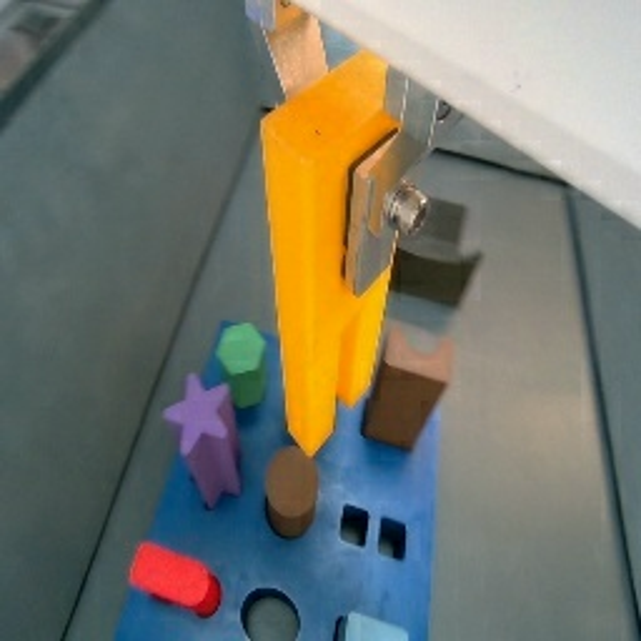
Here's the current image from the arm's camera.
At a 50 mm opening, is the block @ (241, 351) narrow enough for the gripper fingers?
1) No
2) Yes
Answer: 2
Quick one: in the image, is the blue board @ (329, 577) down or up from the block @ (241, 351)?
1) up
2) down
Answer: 2
